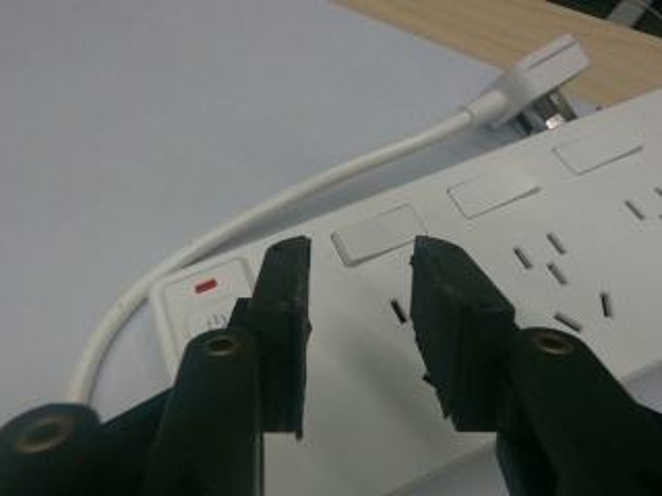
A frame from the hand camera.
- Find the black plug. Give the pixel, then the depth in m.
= not found
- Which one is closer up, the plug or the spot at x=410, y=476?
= spot at x=410, y=476
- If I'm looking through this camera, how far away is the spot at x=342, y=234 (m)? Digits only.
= 0.147
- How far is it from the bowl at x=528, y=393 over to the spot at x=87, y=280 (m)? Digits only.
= not in view
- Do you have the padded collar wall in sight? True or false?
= false
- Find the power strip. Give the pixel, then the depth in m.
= x=547, y=259, 0.142 metres
